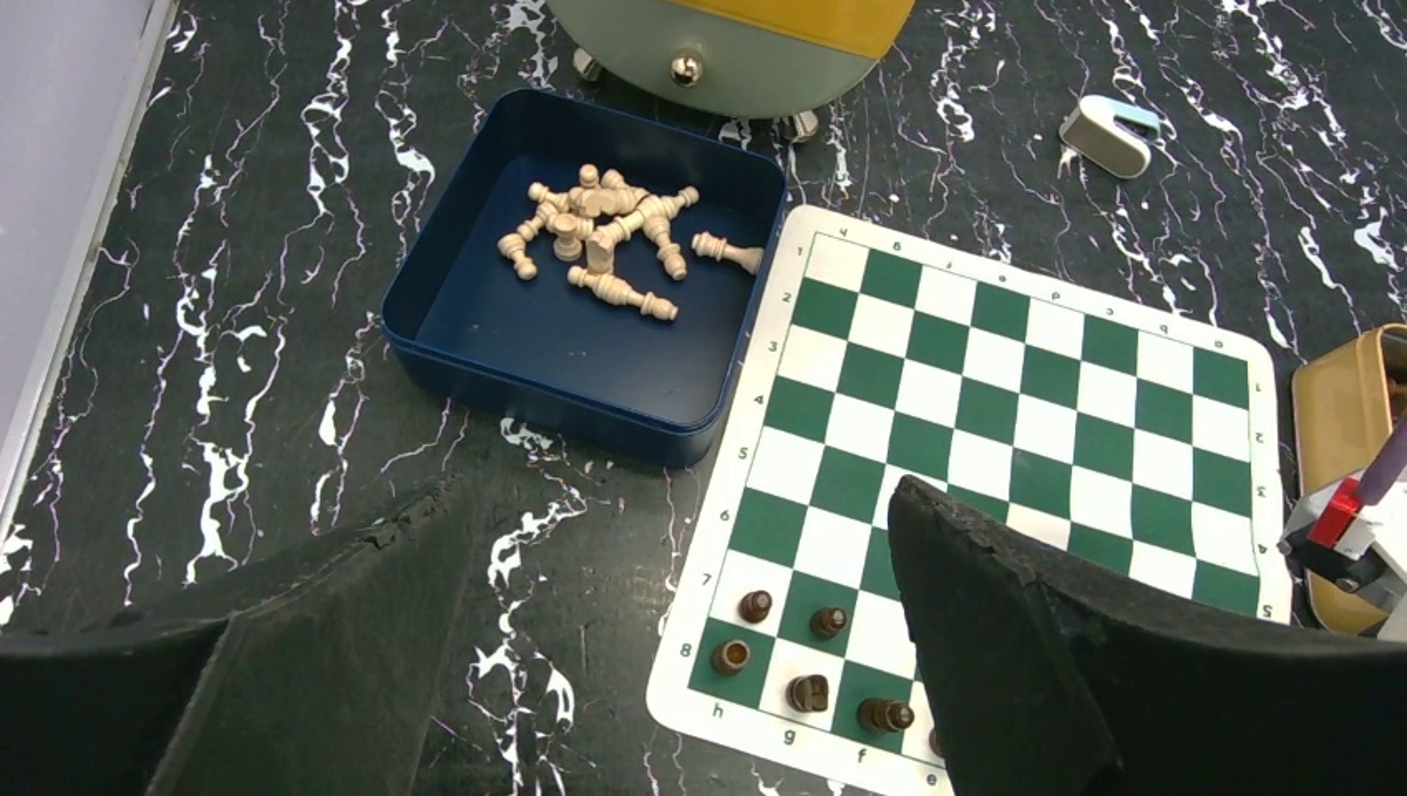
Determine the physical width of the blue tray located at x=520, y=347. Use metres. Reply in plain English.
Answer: The estimated width of the blue tray located at x=520, y=347 is 0.194 metres.
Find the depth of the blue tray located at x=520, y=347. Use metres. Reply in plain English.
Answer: The depth of the blue tray located at x=520, y=347 is 0.421 metres.
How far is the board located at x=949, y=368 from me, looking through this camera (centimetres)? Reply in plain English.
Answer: From the lens, the board located at x=949, y=368 is about 44.3 centimetres away.
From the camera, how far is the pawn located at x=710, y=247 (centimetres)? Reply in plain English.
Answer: Relative to the camera, the pawn located at x=710, y=247 sits at a depth of 44.4 centimetres.
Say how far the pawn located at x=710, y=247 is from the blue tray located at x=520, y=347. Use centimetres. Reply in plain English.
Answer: The estimated distance from the blue tray located at x=520, y=347 to the pawn located at x=710, y=247 is 13.1 centimetres.
